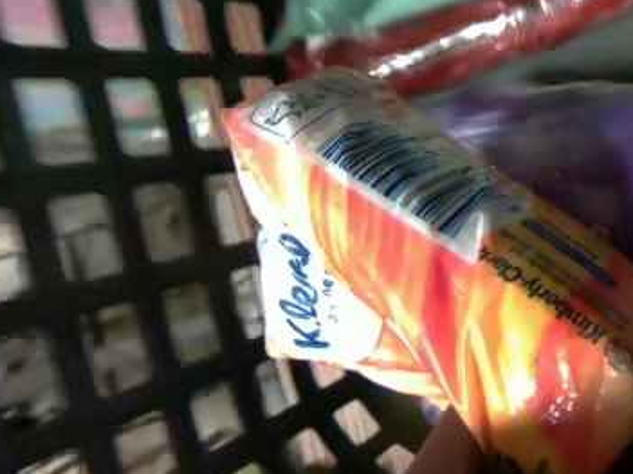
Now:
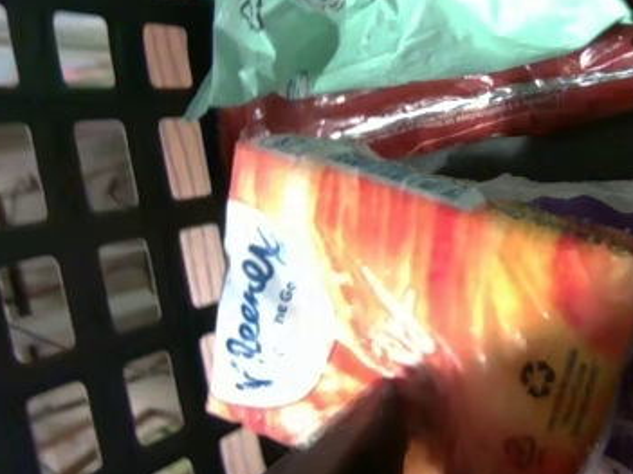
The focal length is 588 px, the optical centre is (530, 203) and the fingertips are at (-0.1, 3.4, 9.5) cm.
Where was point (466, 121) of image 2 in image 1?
[487, 44]
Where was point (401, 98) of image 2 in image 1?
[434, 29]
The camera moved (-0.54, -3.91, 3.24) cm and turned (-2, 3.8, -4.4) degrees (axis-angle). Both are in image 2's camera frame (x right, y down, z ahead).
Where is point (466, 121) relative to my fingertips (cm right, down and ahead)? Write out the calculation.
Match in image 1: (487, 44)
Lens distortion: small
With the camera's turn undone = (487, 44) rotated by (2, -3.8, 4.4) degrees = (460, 16)
Disparity in y = 16 - 121 = -105 px
Pixels from centre = 16 - 203 = -187 px
Depth = (focal length * move down - pixels from centre * move ahead) / disparity = (588 * (-3.91) - (-187) * 3.24) / (-105) = (-2299.08 - (-605.88)) / (-105) = -1693.2 / (-105) = 16.1 cm
Right of the camera = (x - centre x) * depth / focal length = (466 - 530) * 16.1 / 588 = -1.8 cm
Down from the camera = (y - centre y) * depth / focal length = (121 - 203) * 16.1 / 588 = -2.2 cm
From the fingertips = (right, down, depth) - fingertips = (-1.8, -2.2, 16.1) - (-0.1, 3.4, 9.5) = (-1.7, -5.6, 6.6) cm
Would closing now pinch that exact spot? no
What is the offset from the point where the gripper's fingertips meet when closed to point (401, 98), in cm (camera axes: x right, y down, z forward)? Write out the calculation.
Match in image 1: (434, 29)
Lens distortion: small
With the camera's turn undone = (434, 29) rotated by (2, -3.8, 4.4) degrees = (407, -4)
Disparity in y = -4 - 98 = -102 px
Pixels from centre = -4 - 203 = -207 px
Depth = (focal length * move down - pixels from centre * move ahead) / disparity = (588 * (-3.91) - (-207) * 3.24) / (-102) = (-2299.08 - (-670.68)) / (-102) = -1628.4 / (-102) = 16.0 cm
Right of the camera = (x - centre x) * depth / focal length = (401 - 530) * 16.0 / 588 = -3.5 cm
Down from the camera = (y - centre y) * depth / focal length = (98 - 203) * 16.0 / 588 = -2.9 cm
From the fingertips = (right, down, depth) - fingertips = (-3.5, -2.9, 16.0) - (-0.1, 3.4, 9.5) = (-3.4, -6.3, 6.5) cm
Would closing now pinch that exact spot? no
